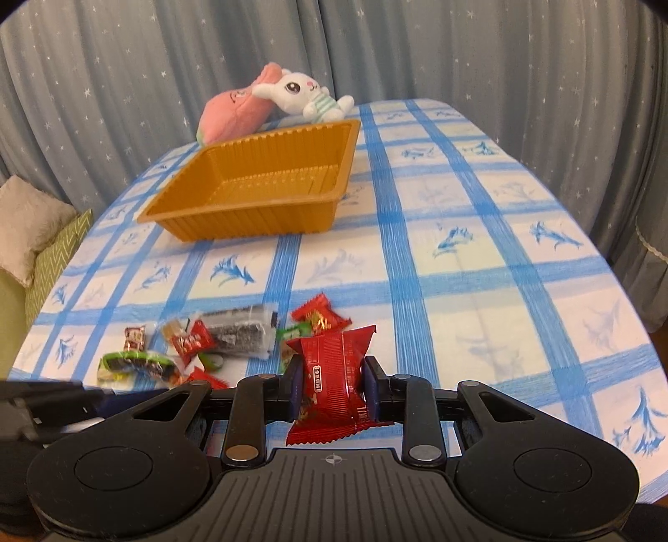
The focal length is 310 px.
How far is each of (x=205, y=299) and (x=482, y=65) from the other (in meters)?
0.90

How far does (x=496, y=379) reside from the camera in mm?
193

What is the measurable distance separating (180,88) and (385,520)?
1016mm

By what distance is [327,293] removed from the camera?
0.28 metres

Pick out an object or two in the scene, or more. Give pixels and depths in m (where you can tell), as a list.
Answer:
- blue-checked tablecloth (459,233): 0.306 m
- tray (250,217): 0.331 m
- cushion (29,225)

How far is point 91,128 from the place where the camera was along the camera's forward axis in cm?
71.3

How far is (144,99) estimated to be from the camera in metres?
0.70

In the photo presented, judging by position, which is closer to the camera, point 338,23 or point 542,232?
point 542,232

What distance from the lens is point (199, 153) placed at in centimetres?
45.5

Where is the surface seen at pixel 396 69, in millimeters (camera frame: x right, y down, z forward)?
(173, -602, 692)

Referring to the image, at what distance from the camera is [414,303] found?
256 mm

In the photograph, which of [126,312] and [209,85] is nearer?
[126,312]

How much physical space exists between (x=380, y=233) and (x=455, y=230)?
0.08 m

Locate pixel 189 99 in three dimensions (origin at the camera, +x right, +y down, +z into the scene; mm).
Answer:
(-429, -563, 733)

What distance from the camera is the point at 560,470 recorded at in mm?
42

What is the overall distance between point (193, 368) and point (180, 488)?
19.4cm

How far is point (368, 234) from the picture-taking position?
0.33m

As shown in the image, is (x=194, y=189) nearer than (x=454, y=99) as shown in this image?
Yes
